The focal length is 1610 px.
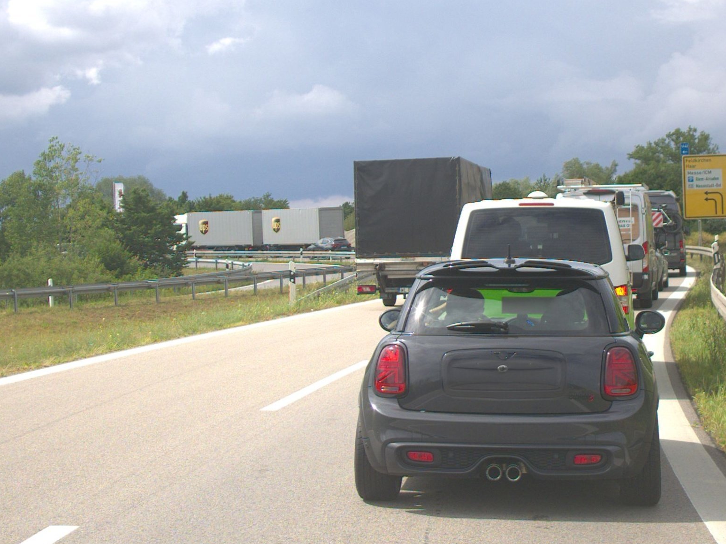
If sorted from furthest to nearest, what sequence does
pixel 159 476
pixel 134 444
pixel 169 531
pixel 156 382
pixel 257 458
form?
pixel 156 382 → pixel 134 444 → pixel 257 458 → pixel 159 476 → pixel 169 531

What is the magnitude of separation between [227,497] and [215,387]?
7.49 meters

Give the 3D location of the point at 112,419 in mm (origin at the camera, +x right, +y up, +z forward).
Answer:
(-2184, -1274, 14039)

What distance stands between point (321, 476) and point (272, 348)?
41.8 feet

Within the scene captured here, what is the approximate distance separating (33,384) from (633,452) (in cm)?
1030

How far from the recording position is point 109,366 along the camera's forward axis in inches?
779

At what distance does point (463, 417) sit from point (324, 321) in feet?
69.8

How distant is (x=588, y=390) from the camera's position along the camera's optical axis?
865cm

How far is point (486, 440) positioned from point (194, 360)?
12.4 m

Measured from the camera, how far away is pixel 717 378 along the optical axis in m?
16.8

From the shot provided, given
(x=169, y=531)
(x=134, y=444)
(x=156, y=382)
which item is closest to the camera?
(x=169, y=531)

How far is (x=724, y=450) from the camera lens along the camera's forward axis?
1173 centimetres

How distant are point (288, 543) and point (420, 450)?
3.08 feet

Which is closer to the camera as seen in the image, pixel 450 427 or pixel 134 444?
pixel 450 427

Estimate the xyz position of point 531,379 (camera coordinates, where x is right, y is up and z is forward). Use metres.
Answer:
(0.91, -0.58, 8.73)

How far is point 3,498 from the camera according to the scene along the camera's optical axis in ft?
31.8

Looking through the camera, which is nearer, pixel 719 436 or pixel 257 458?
pixel 257 458

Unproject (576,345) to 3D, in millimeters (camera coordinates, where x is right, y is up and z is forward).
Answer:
(1158, -397, 8703)

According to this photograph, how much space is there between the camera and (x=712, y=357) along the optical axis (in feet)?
62.8

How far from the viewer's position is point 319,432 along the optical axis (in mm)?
12991

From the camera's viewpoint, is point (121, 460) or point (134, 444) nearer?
point (121, 460)

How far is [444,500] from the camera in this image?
9252 millimetres

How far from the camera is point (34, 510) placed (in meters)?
9.31
